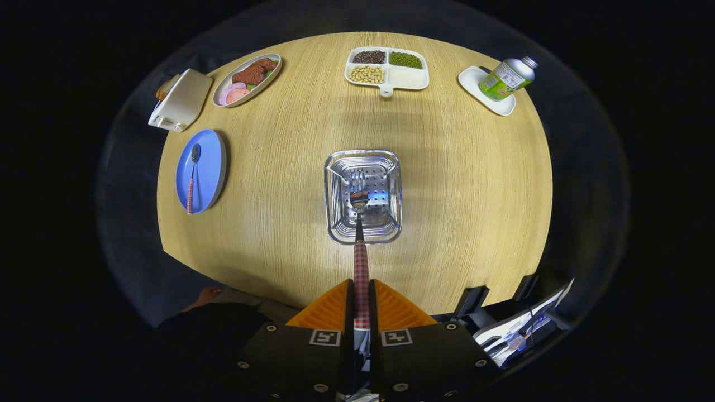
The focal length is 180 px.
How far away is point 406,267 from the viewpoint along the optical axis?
29.5cm

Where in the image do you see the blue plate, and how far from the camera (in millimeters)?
(210,167), 286 millimeters

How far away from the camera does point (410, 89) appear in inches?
9.84

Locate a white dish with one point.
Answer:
[505,106]

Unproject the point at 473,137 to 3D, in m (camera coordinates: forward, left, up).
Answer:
(0.254, -0.195, 0.143)

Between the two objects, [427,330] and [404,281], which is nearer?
[427,330]

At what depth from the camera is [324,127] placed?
274 millimetres

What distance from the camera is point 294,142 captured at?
28.1cm

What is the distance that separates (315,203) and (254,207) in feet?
0.41

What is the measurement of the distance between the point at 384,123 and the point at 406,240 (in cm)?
22.4

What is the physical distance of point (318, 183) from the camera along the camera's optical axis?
28.7 centimetres

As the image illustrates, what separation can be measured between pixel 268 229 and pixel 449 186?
0.33 meters

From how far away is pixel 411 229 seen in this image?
28.7 cm

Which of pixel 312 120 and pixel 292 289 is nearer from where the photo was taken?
pixel 312 120

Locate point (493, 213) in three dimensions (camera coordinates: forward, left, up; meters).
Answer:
(0.271, -0.240, -0.011)

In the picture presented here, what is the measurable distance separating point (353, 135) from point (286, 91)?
190 millimetres

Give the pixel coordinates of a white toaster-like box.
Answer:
[180,100]

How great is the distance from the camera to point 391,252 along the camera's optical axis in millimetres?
293

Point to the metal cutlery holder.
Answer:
[335,189]

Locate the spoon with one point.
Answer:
(191, 178)

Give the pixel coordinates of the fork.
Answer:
(360, 223)

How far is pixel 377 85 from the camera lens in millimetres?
244
